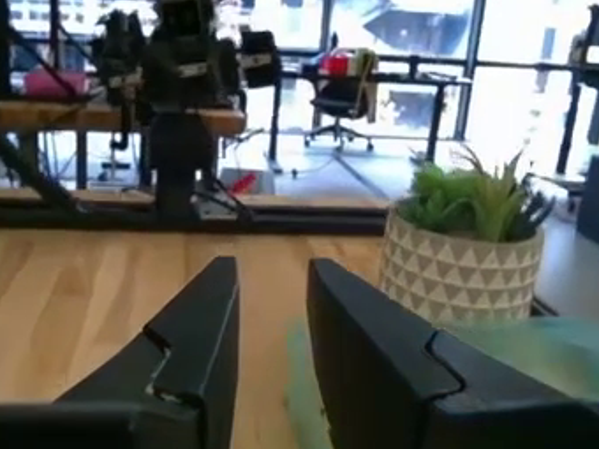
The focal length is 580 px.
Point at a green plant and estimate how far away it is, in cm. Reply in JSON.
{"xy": [474, 203], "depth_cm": 46.2}
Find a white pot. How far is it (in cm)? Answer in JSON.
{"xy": [464, 280], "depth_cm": 45.2}
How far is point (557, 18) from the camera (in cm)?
462.1
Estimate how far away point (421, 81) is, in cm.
461.6
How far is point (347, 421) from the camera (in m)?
0.08
